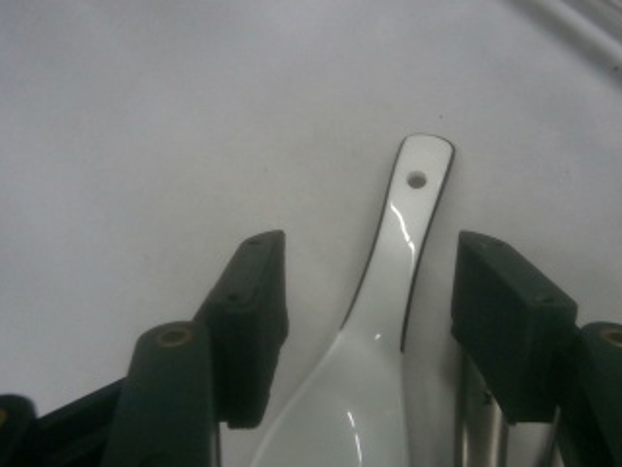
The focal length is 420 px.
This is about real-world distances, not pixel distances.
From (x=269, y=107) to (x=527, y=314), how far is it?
0.388ft

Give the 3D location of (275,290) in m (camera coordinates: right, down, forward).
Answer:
(-0.008, 0.012, 0.091)

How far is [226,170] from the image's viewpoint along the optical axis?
0.154 metres

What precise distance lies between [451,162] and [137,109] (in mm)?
121

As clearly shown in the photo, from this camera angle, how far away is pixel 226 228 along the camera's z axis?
0.149 meters

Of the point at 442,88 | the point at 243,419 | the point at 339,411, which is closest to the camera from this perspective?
the point at 243,419

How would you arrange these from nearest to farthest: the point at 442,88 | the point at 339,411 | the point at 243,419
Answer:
the point at 243,419 < the point at 339,411 < the point at 442,88

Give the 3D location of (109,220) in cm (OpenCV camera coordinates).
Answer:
(-7.4, -0.5, 16.0)

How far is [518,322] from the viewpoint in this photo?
0.069 metres

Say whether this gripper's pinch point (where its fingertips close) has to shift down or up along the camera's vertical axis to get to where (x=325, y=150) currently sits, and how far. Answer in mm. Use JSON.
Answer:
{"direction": "up", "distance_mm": 35}

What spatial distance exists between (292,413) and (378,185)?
0.247ft

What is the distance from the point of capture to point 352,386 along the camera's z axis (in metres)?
0.119

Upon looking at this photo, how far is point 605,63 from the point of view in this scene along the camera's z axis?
13.2cm

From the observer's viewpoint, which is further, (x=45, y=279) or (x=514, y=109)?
(x=45, y=279)

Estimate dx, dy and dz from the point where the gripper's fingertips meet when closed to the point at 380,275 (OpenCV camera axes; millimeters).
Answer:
(7, 6, 17)

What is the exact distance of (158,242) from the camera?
0.154m

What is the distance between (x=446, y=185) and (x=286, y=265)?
58 mm

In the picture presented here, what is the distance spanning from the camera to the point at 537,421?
0.068 m

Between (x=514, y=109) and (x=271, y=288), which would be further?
(x=514, y=109)

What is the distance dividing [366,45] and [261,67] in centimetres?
4.0

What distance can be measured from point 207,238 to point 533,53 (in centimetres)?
12.8

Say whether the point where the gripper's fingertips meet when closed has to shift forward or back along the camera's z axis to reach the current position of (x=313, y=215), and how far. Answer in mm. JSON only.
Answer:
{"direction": "forward", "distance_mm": 31}

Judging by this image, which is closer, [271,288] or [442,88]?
[271,288]

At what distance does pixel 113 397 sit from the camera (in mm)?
65

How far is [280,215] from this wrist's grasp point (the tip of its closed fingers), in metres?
0.044

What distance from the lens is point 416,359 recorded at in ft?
0.414

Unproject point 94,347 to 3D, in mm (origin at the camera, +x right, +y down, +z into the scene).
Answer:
(-75, 40, 150)
